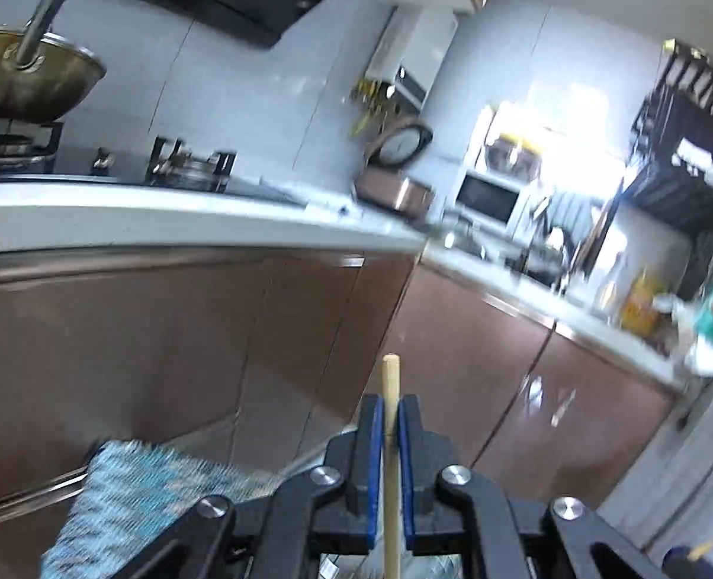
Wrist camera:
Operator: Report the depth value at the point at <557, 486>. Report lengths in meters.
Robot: It's about 0.88 m away.
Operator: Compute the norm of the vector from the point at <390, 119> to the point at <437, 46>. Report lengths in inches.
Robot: That's roughly 16 in.
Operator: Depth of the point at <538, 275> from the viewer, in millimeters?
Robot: It's about 1262 mm away.
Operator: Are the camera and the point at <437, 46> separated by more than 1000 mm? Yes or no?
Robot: Yes
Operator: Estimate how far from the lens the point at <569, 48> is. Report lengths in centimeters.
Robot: Close to 122 cm.
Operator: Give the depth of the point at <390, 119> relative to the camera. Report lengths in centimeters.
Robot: 150 cm or so.
